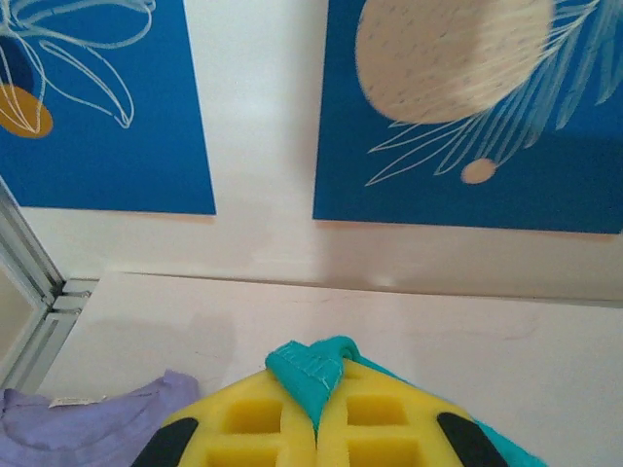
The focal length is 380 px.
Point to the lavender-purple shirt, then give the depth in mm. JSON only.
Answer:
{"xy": [88, 433], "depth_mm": 384}

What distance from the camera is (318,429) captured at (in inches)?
2.39

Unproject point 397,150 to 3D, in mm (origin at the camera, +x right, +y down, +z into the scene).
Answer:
(94, -91, 423)

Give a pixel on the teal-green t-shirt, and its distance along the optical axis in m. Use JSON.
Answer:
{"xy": [307, 368], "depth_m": 0.080}

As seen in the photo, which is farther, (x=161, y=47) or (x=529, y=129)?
(x=529, y=129)

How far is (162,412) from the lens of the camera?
40.5 cm

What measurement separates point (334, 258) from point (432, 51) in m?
0.295

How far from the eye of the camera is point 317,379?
7.3 cm

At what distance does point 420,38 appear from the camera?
34.1cm

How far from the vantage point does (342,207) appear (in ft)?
1.579

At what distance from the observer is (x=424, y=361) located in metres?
0.501

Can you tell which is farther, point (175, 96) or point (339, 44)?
point (175, 96)

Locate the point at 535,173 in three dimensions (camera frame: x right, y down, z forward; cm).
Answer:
(26.0, -6.9, 44.1)

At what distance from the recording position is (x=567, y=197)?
46.6cm

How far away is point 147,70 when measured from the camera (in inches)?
14.27

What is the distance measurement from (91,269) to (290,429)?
609mm

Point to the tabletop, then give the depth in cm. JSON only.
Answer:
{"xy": [389, 326], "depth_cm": 53.5}

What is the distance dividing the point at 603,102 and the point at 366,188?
25.3cm

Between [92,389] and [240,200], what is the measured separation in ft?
0.937

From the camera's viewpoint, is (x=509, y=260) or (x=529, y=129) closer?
(x=529, y=129)
